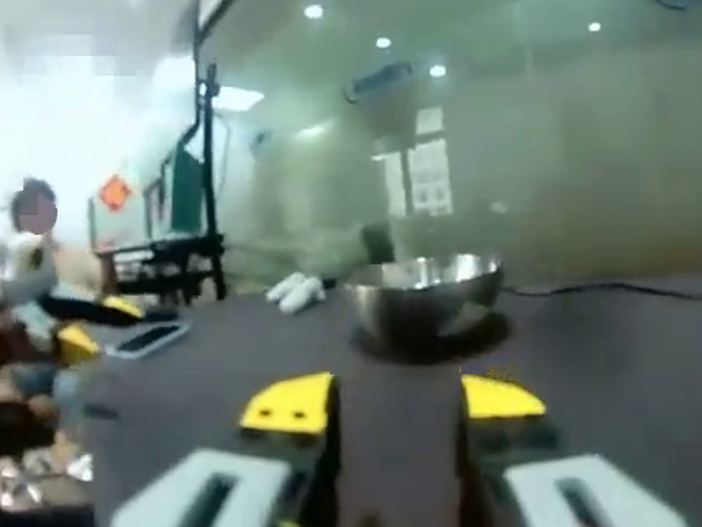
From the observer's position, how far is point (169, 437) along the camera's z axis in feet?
0.754

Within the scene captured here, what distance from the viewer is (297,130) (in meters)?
1.082

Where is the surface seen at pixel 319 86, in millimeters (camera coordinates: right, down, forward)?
(-112, -543, 970)

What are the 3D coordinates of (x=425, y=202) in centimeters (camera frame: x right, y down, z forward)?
(17.2, -13.9, 77.5)

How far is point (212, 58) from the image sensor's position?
5.506ft

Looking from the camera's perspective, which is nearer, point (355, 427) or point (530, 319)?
point (355, 427)

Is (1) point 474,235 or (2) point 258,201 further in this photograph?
(2) point 258,201

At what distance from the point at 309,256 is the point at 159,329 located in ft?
2.130

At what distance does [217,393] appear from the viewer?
319mm

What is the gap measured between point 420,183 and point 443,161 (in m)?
0.080

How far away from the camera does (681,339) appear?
22.1cm

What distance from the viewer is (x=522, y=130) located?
56.4 centimetres

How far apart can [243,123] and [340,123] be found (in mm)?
657

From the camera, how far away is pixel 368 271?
18.80 inches

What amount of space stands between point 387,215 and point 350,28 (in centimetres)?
56.5

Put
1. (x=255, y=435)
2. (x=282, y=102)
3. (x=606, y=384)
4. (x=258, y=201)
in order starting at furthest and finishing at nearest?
(x=258, y=201)
(x=282, y=102)
(x=606, y=384)
(x=255, y=435)

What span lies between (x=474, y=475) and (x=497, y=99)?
27.30 inches

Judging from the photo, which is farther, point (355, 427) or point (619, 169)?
point (619, 169)

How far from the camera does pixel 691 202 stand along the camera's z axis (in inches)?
13.69

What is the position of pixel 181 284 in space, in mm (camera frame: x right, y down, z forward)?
(-913, 135, 1698)

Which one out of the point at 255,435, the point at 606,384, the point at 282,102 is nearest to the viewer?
the point at 255,435

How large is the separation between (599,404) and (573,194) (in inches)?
17.92

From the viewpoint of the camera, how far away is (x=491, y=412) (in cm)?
8.4
